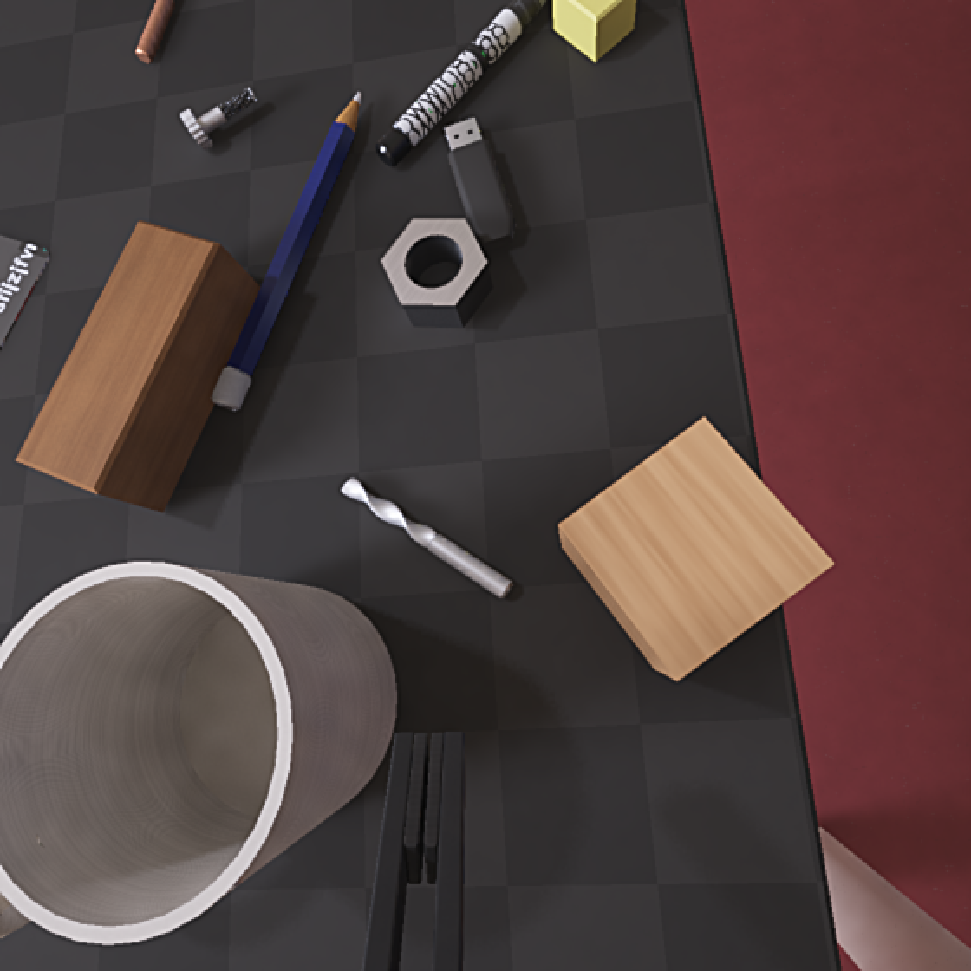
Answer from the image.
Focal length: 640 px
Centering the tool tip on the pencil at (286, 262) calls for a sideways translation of 0.059 m left.
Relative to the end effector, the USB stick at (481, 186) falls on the right.
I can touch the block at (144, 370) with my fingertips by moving 0.095 m left, 0.049 m up and 0.108 m forward.
